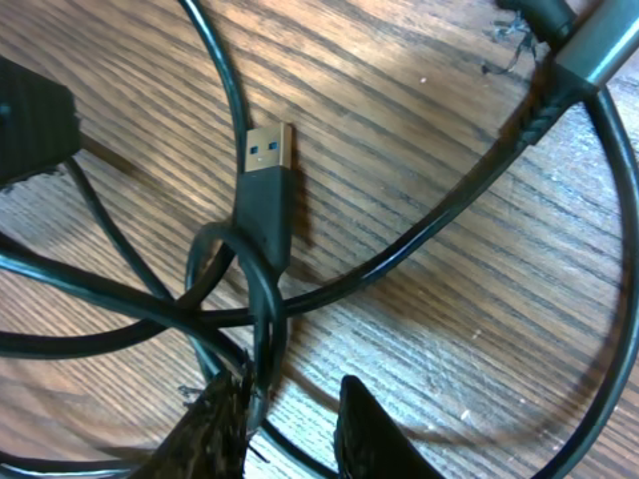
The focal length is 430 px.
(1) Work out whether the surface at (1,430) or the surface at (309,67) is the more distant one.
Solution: The surface at (1,430)
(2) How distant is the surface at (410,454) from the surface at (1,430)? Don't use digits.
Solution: Two hundred millimetres
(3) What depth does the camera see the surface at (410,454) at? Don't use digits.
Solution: Sixty-two millimetres
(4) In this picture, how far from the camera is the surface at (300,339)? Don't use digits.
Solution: One hundred twenty-nine millimetres
